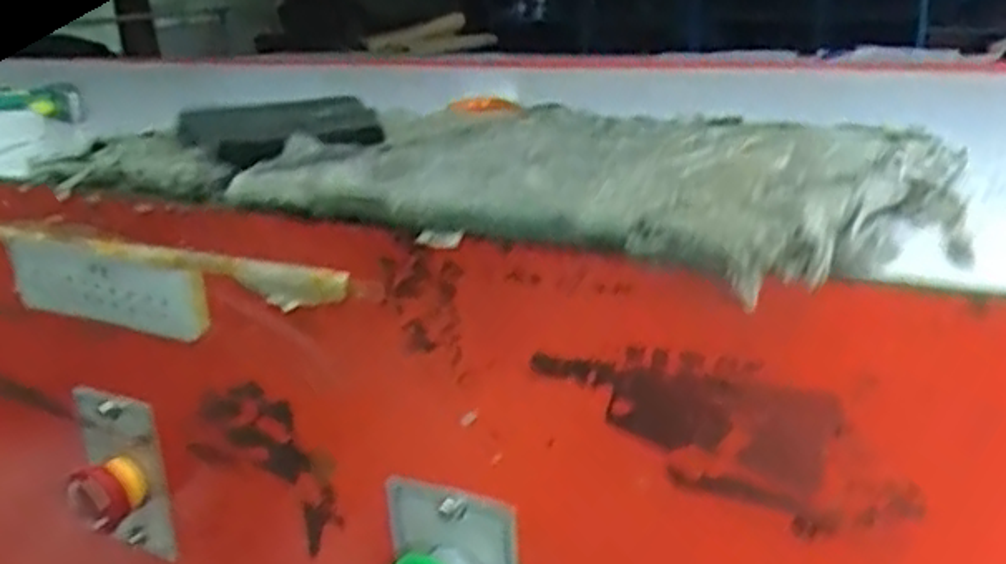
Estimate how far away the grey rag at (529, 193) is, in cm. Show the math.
Edge pixels: (83, 182), (969, 232)
Real span ≈ 39.1 cm
Span in the image = √((969 − 83)² + (232 − 182)²) = 887 px
Focal length ≈ 940 px
Depth = focal length × real span ÷ span in the image = 940 × 39.1 ÷ 887 = 41.4 cm
